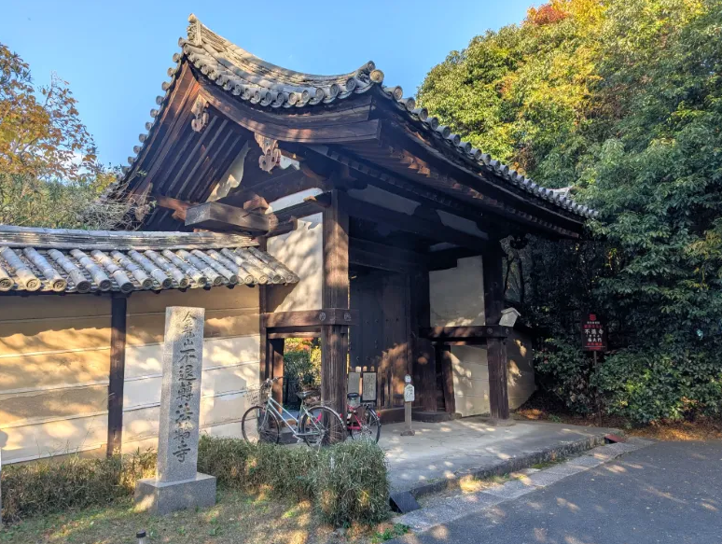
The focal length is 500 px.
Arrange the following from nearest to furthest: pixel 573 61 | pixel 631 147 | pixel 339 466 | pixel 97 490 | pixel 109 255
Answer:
pixel 339 466
pixel 97 490
pixel 109 255
pixel 631 147
pixel 573 61

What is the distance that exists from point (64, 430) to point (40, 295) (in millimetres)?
1570

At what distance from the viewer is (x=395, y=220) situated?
782 centimetres

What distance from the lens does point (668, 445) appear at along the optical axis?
26.8 feet

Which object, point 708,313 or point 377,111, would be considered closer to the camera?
point 377,111

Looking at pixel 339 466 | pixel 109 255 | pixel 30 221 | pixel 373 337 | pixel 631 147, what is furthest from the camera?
pixel 631 147

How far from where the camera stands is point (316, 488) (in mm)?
4477

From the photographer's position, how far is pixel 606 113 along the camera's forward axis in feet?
51.3

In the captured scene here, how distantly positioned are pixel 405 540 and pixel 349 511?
528 mm

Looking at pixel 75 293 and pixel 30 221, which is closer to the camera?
pixel 75 293

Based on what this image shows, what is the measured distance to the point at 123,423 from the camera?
6149 millimetres

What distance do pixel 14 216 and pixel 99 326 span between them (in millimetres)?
3597

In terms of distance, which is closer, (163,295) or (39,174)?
(163,295)

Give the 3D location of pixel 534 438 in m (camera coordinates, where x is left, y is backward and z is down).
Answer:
(-2.78, -7.97, 2.65)

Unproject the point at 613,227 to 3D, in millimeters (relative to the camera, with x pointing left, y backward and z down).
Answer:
(-4678, -9241, -830)

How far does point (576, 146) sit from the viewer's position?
1490 centimetres

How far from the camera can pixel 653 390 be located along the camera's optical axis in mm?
8913

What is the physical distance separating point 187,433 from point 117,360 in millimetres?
1766

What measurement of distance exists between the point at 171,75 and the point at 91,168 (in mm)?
3422

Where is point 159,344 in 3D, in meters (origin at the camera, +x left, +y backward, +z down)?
(2.66, -6.61, 0.96)

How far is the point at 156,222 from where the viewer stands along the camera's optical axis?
9548 mm

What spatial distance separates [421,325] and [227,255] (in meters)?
4.49

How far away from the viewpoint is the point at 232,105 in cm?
650
